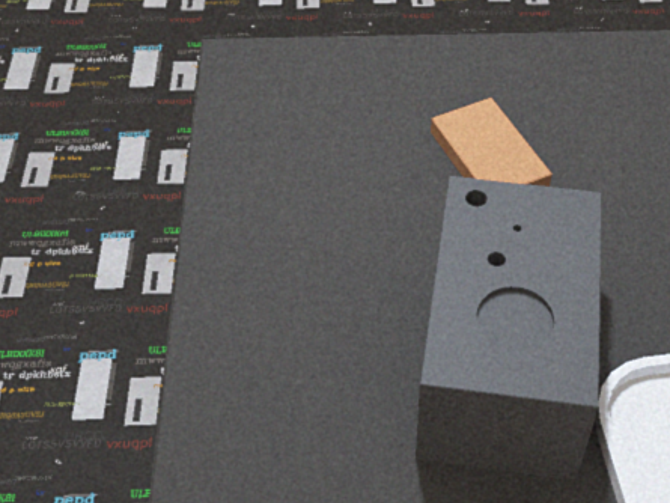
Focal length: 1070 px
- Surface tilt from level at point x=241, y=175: 0°
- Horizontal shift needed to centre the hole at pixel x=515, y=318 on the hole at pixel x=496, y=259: 4 cm
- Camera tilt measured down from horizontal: 52°
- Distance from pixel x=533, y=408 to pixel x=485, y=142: 23 cm
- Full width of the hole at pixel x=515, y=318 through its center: 4 cm
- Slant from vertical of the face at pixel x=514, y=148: 90°
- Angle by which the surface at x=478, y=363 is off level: 0°
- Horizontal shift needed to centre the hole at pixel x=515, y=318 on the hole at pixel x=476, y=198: 8 cm
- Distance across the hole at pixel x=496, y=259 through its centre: 1 cm
